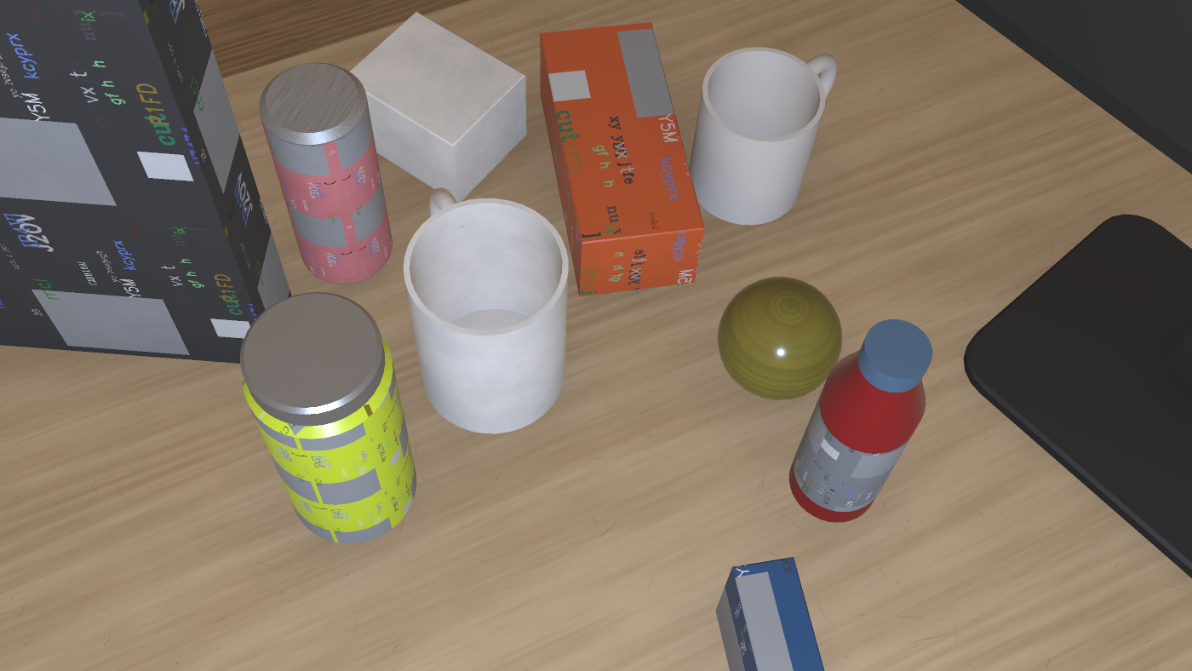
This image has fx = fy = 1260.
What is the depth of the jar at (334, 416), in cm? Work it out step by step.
Physical size ≈ 6.2 cm
Edges: (267, 445), (397, 389)
Apparent size = √((397 - 267)² + (445 - 389)²) = 142 px
Distance from the camera = focal length · physical size / apparent size = 1260 · 6.2 / 142 = 55.0 cm
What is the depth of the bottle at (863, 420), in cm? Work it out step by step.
Physical size ≈ 4.5 cm
Edges: (819, 398), (907, 442)
Apparent size = √((907 - 819)² + (442 - 398)²) = 98 px
Distance from the camera = focal length · physical size / apparent size = 1260 · 4.5 / 98 = 57.9 cm
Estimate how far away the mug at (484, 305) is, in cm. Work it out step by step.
Physical size ≈ 12.7 cm
Edges: (480, 432), (488, 198)
Apparent size = √((488 - 480)² + (432 - 198)²) = 234 px
Distance from the camera = focal length · physical size / apparent size = 1260 · 12.7 / 234 = 68.4 cm
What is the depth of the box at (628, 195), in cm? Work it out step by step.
Physical size ≈ 16.3 cm
Edges: (596, 27), (646, 288)
Apparent size = √((646 - 596)² + (288 - 27)²) = 266 px
Distance from the camera = focal length · physical size / apparent size = 1260 · 16.3 / 266 = 77.2 cm
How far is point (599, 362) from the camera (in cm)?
70.7
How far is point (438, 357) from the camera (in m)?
0.624
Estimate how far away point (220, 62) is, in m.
1.767
